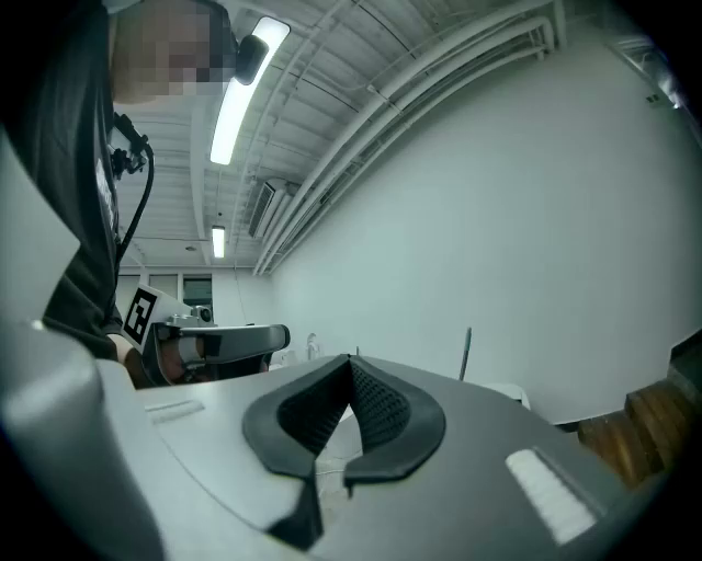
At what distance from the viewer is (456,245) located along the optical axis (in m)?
0.982

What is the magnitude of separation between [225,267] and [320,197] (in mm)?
3341

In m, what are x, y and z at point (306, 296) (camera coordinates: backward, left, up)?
(-2.504, 0.699, -0.326)

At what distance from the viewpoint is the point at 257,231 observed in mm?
2341

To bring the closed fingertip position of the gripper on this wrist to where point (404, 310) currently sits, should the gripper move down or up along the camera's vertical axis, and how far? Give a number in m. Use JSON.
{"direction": "down", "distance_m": 0.230}

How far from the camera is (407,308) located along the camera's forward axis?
1.256 metres

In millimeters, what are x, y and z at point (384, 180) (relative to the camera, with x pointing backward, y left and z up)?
(-1417, -307, 894)

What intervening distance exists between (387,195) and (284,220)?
1.402 meters

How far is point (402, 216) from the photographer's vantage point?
1.293 m

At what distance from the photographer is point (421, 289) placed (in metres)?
1.175

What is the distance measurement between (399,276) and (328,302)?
3.493 feet

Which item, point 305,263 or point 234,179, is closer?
point 234,179

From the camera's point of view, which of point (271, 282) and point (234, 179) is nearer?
point (234, 179)

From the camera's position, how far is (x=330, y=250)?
2034mm

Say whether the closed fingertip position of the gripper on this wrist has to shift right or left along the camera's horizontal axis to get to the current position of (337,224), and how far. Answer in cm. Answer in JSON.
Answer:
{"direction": "left", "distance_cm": 16.7}

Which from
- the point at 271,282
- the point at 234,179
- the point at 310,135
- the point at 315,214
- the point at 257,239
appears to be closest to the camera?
the point at 310,135

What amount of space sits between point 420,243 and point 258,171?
1.887 m

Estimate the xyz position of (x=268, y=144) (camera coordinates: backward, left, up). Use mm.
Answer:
(-1282, 825, 1300)

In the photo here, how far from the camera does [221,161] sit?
3.320 feet

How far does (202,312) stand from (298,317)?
2754 mm

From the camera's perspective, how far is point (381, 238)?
1458mm

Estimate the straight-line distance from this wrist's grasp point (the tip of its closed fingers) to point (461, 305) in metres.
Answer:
1.125

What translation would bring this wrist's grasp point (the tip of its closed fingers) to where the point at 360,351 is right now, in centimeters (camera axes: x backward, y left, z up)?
(-152.7, -9.6, -73.7)

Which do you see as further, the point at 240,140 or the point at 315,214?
the point at 315,214

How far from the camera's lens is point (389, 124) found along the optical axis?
112.1 centimetres

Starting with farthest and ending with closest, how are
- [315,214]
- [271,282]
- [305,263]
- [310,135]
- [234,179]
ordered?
1. [271,282]
2. [305,263]
3. [315,214]
4. [234,179]
5. [310,135]

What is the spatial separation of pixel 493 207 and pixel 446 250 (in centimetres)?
40.6
